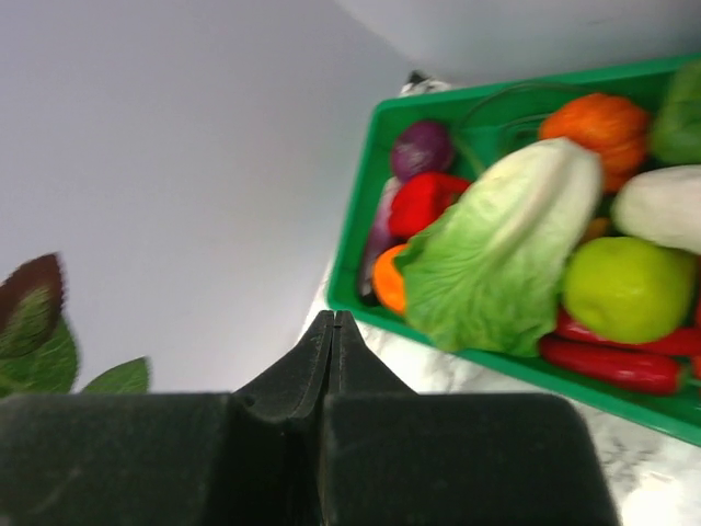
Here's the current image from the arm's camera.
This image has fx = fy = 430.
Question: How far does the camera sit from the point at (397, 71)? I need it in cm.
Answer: 54.9

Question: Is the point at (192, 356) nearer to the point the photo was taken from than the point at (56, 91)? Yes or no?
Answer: no

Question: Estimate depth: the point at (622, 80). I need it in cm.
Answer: 30.8

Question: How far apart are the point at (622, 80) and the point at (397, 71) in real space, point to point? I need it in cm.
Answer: 30.0

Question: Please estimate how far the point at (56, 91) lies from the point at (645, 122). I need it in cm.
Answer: 45.3

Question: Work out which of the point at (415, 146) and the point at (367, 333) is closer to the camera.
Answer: point at (415, 146)

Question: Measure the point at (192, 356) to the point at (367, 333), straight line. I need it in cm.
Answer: 21.2

